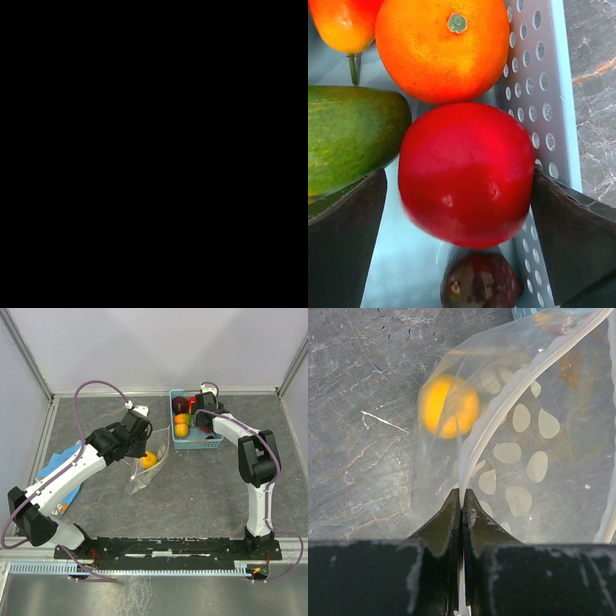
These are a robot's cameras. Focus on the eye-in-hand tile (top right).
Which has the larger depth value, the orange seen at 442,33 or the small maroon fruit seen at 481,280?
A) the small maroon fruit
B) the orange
A)

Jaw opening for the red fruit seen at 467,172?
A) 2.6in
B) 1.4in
A)

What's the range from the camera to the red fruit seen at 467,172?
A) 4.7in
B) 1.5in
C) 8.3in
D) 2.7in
A)

